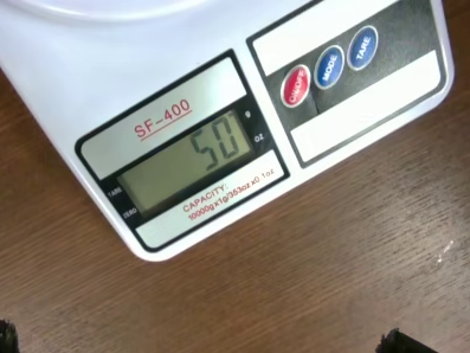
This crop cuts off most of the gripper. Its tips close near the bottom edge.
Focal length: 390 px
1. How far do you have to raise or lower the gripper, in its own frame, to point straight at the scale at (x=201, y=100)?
4.7 cm up
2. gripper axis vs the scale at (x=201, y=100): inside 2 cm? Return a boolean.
False
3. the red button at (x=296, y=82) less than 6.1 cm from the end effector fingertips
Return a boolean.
False
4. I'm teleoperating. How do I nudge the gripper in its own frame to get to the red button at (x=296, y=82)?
3.6 cm right, then 5.3 cm up, then 8.3 cm forward
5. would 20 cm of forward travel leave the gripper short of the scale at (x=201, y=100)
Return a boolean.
False
